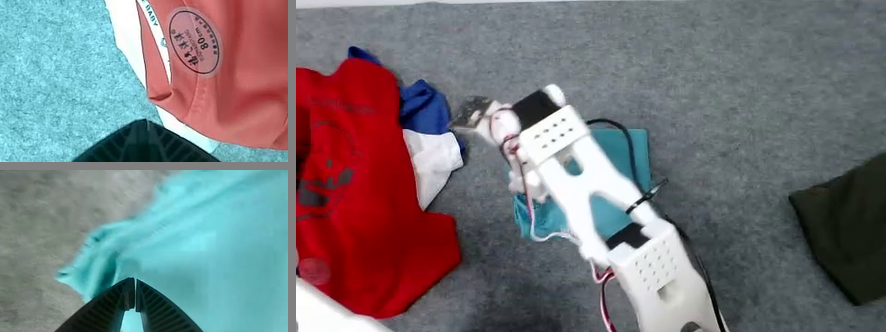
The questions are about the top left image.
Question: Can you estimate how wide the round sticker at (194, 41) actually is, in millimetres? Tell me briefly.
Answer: Edge to edge, the round sticker at (194, 41) spans 22 millimetres.

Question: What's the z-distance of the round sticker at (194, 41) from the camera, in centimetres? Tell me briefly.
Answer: The round sticker at (194, 41) appears at a camera distance of 18.7 centimetres.

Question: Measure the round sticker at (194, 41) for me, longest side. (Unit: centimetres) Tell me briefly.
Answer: The length of the round sticker at (194, 41) is about 3.3 centimetres.

